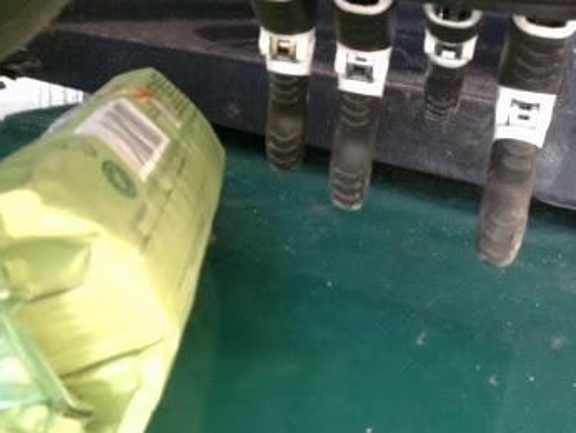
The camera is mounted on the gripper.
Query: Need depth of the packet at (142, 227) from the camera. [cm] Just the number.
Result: 10.6
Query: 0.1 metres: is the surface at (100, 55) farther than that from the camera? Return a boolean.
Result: true
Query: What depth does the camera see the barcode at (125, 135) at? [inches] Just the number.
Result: 4.8
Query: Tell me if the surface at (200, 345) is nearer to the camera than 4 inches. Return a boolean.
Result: false
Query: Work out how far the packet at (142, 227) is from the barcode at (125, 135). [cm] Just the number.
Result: 2.5
